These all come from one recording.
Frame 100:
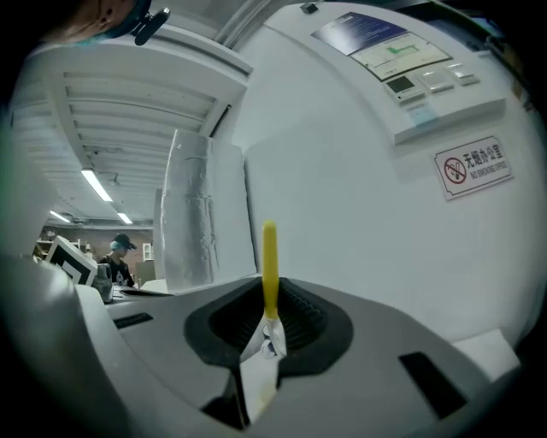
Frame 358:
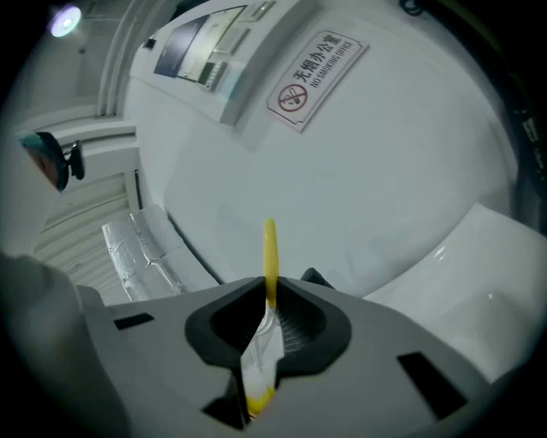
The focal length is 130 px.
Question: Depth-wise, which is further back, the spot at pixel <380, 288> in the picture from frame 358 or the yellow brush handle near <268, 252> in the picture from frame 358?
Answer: The spot at pixel <380, 288> in the picture from frame 358

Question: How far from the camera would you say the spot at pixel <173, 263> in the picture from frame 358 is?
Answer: 49.6 cm

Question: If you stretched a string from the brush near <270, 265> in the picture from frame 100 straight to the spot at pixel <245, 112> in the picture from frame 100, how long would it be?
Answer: 105.4 cm

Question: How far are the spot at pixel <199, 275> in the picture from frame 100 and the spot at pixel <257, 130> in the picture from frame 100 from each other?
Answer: 75.5 cm

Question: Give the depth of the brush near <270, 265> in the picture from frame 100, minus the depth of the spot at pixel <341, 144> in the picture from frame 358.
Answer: -11.0 cm

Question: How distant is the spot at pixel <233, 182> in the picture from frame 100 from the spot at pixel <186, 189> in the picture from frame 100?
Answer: 22.2 cm

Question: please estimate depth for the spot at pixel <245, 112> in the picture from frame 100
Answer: 76.8 cm

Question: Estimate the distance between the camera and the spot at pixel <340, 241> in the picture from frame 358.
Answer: 26.8 cm

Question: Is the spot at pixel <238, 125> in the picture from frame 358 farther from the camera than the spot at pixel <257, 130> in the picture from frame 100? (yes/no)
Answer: No

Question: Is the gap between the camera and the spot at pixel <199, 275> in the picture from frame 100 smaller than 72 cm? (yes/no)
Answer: Yes

